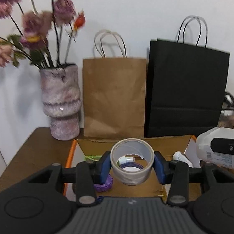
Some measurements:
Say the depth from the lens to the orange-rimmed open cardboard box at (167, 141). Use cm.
40.8 centimeters.

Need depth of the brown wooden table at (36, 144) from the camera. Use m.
0.476 meters.

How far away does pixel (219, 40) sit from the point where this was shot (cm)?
44.1 centimeters.

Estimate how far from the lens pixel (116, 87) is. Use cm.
47.2 centimeters.

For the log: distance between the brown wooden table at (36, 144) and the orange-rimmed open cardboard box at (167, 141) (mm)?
423 millimeters.

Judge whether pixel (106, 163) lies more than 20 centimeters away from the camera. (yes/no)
No.

